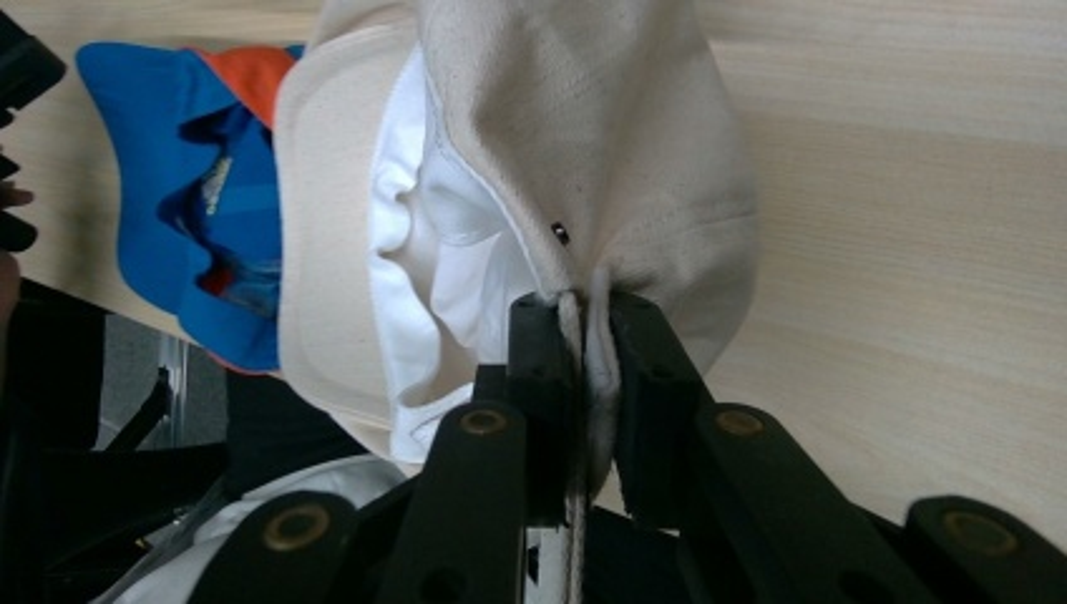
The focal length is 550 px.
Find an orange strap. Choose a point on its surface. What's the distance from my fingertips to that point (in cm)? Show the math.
Where the fingertips would meet: at (575, 333), depth: about 11.2 cm
Orange strap: at (250, 69), depth: about 25.8 cm
Ahead = object depth - fingertip depth = 25.8 - 11.2 = 14.6 cm
Right of the fingertips: about -14.3 cm
Down from the fingertips: about -11.7 cm
Distance = sqrt(ahead^2 + right^2 + down^2) = sqrt(14.6^2 + (-14.3)^2 + (-11.7)^2) = 23.5 cm
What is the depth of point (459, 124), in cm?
8.3
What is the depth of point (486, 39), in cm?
8.2
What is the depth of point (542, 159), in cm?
9.1
